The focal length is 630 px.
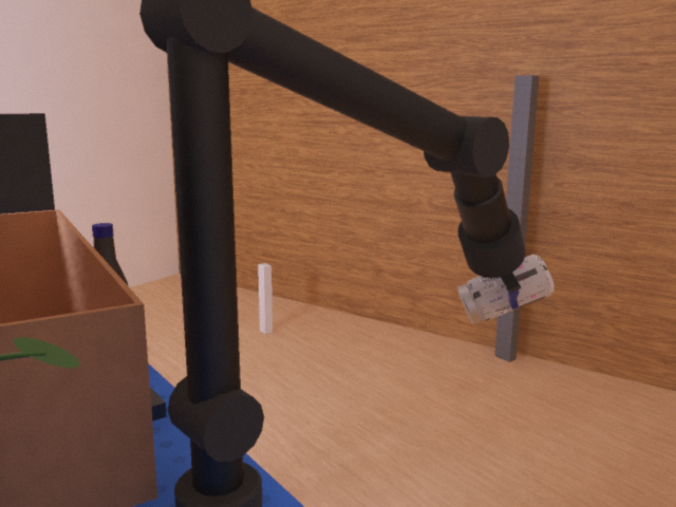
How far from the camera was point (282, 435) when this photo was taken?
2.326 m

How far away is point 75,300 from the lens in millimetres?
1033

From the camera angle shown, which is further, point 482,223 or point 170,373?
point 170,373

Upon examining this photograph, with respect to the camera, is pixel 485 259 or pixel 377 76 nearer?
pixel 377 76

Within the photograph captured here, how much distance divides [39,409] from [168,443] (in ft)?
0.729

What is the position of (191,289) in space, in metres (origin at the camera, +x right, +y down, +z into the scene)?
(-0.134, 0.033, 0.578)

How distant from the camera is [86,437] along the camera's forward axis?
62.6cm

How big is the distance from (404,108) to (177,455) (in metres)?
0.484

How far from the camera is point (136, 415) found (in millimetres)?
648

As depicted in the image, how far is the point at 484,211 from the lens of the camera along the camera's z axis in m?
0.777

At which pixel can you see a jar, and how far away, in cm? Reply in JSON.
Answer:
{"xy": [494, 295], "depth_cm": 90.2}

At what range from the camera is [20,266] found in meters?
1.109

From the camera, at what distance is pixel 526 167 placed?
2759 millimetres

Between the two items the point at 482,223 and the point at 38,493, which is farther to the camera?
the point at 482,223

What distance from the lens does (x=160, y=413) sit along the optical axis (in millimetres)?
844

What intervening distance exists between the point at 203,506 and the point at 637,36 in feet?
8.451

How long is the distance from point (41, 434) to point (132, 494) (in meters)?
0.121

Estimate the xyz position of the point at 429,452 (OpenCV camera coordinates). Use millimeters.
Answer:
(321, 700, 2223)
